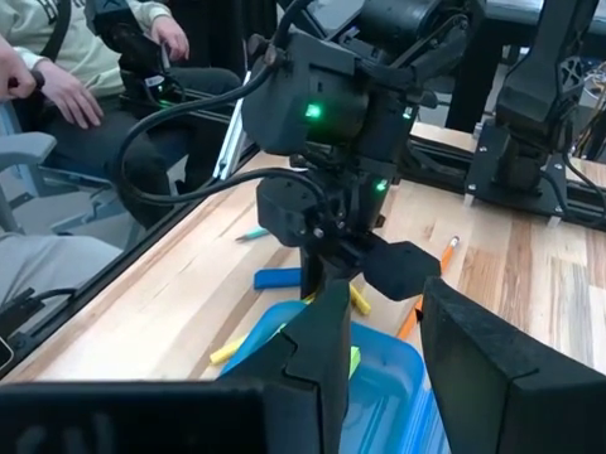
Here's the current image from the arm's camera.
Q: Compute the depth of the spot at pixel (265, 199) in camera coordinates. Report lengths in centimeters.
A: 31.4
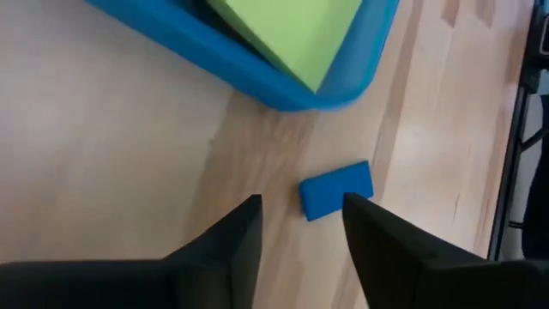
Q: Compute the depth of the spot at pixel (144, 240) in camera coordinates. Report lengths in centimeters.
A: 11.1
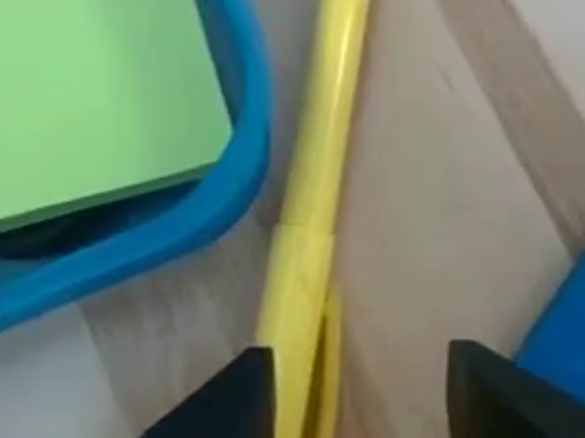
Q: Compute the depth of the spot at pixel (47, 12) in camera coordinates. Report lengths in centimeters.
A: 12.2
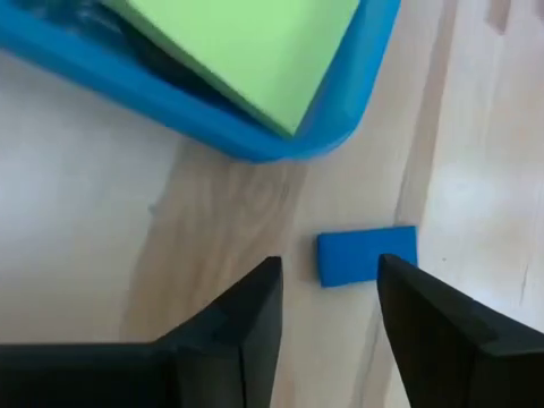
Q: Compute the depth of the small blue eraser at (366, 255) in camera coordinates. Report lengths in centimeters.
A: 13.7
